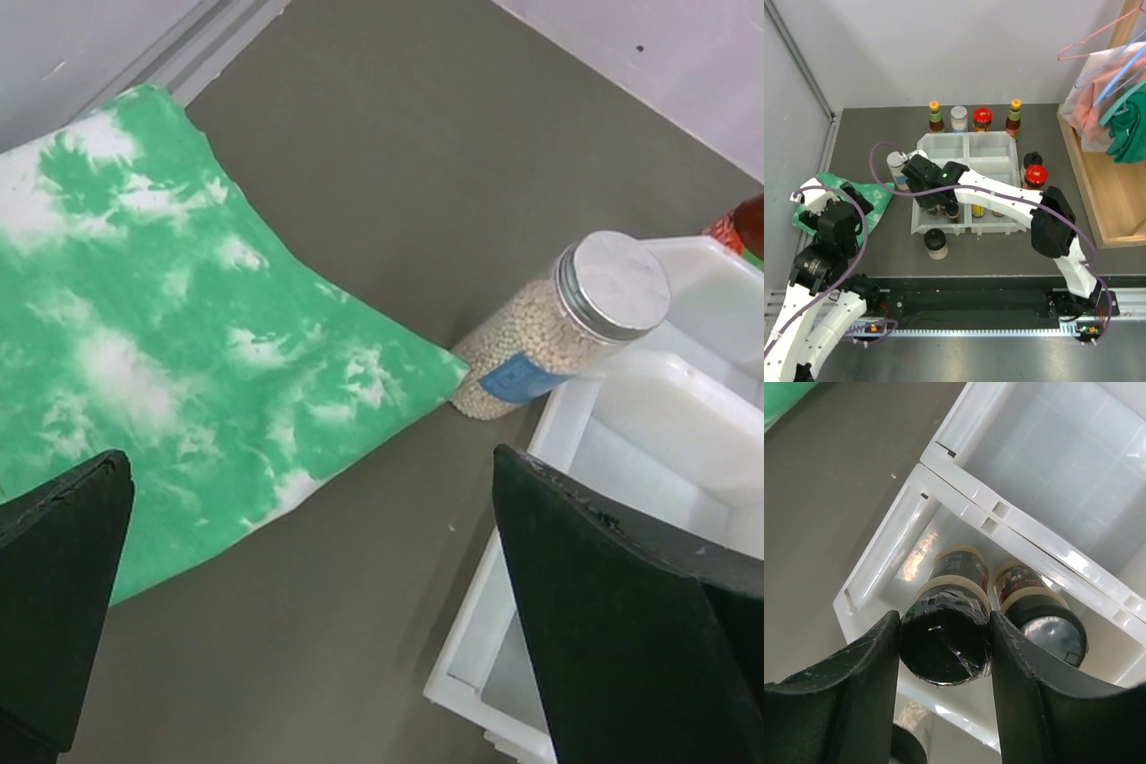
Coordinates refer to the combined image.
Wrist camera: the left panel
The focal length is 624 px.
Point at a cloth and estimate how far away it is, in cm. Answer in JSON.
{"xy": [139, 316], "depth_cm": 36.3}
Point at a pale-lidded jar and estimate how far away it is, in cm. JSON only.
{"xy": [562, 326], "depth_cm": 31.4}
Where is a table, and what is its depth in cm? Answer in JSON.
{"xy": [425, 159], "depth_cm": 50.0}
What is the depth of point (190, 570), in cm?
35.1
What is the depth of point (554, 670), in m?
0.111
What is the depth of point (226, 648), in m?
0.342
